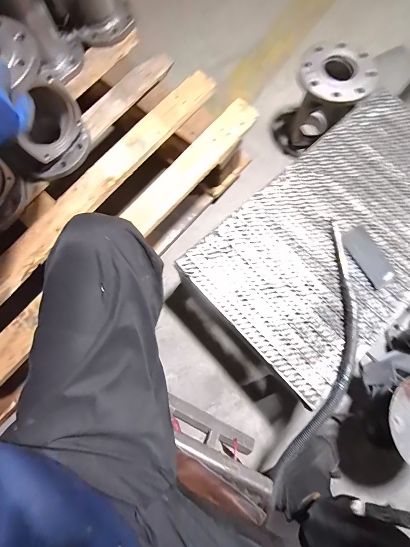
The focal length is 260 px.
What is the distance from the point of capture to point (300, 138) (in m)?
0.799

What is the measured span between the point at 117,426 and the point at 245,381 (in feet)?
1.405

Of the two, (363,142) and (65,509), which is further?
(363,142)

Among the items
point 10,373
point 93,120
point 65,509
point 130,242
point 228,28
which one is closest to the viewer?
point 65,509

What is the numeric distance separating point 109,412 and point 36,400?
85mm

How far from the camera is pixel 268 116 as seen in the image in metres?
0.859

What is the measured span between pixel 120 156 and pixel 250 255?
0.409 metres

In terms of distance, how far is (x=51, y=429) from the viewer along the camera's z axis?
12.05 inches

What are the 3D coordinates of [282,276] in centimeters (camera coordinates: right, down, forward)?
(16.3, 0.7, 55.3)

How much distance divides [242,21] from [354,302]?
1.452m

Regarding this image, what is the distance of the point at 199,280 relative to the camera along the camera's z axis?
21.67 inches

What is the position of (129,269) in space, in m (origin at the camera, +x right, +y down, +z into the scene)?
(-0.098, -0.005, 0.338)

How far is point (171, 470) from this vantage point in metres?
0.388

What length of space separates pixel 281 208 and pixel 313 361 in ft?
1.085

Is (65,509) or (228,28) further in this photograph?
(228,28)

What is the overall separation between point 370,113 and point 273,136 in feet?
0.995

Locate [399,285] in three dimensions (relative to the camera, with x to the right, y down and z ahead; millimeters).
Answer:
(403, 25, 544)

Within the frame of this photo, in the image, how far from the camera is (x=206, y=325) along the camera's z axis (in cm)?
74.4

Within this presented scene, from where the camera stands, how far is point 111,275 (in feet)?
1.066

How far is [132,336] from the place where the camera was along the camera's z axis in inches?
14.02

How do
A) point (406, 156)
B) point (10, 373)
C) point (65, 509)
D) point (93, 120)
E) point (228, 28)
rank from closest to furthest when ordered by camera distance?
point (65, 509), point (10, 373), point (406, 156), point (93, 120), point (228, 28)

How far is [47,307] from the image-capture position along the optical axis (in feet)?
1.029

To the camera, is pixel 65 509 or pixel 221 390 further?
pixel 221 390
